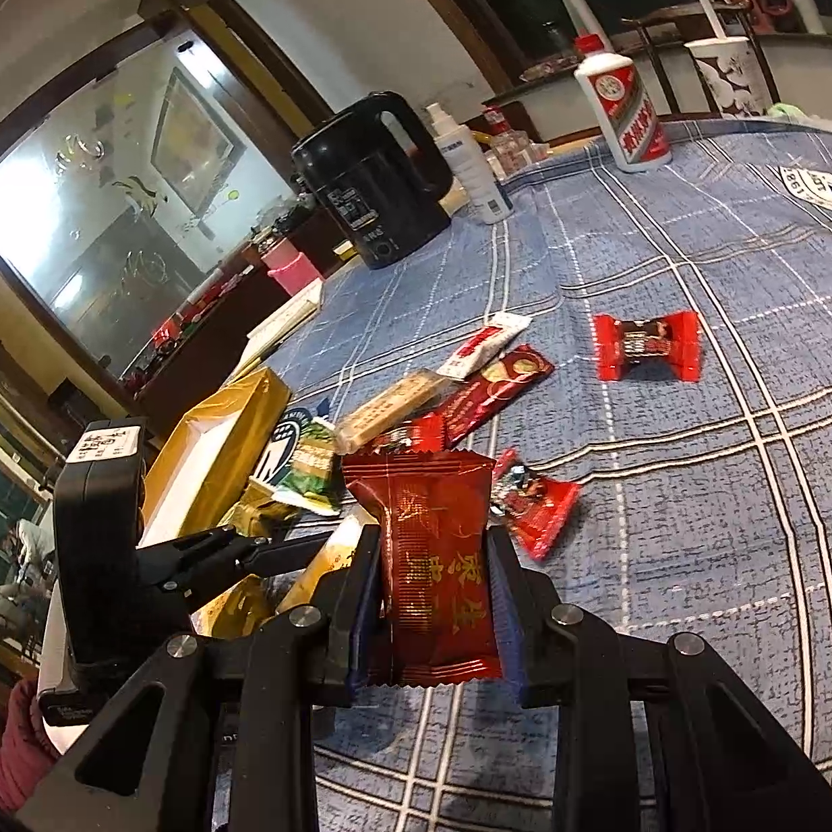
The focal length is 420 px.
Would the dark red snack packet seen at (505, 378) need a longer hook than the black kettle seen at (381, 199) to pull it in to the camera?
no

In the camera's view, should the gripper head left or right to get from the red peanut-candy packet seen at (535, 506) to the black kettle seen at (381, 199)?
left

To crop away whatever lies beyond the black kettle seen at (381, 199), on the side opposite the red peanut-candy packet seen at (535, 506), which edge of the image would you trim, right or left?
left

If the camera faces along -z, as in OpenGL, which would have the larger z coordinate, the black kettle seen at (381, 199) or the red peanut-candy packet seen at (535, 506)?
the red peanut-candy packet

